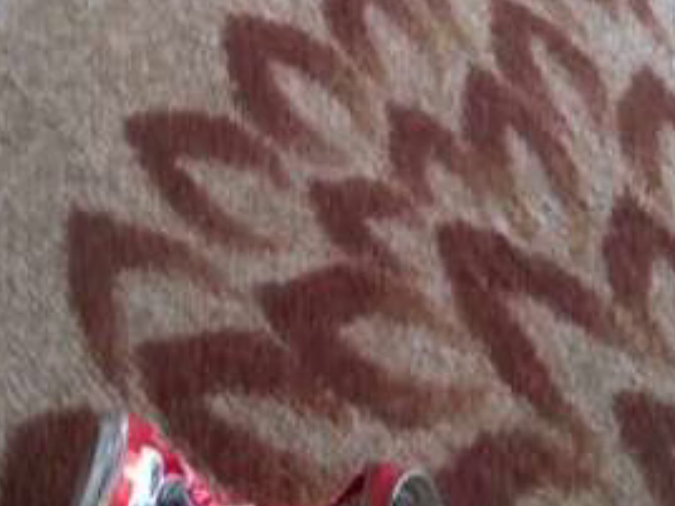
What distance is pixel x=273, y=190 from the camera at? Measure in inches. Reply in plain English.
=> Its depth is about 13.2 inches.
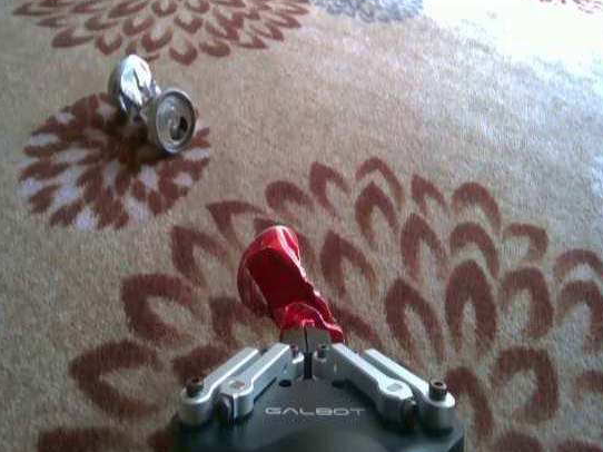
What distance is pixel x=121, y=109 from the camera at? Measure in inches. Reply in plain English.
=> Its depth is about 17.1 inches.
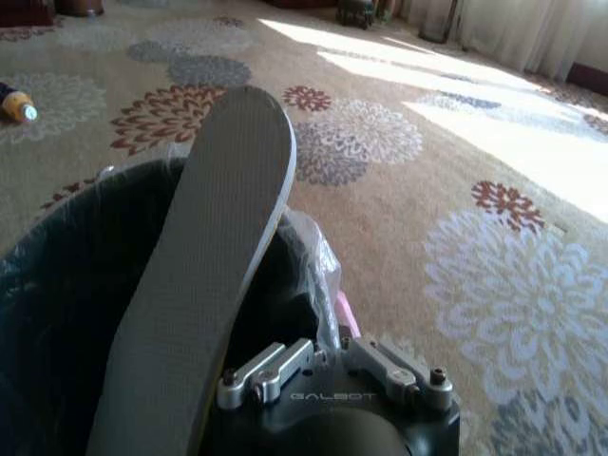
What distance is the grey insole seen at x=204, y=275 from the camera at? Measure in inches. Reply in plain English.
=> Its depth is about 7.4 inches.
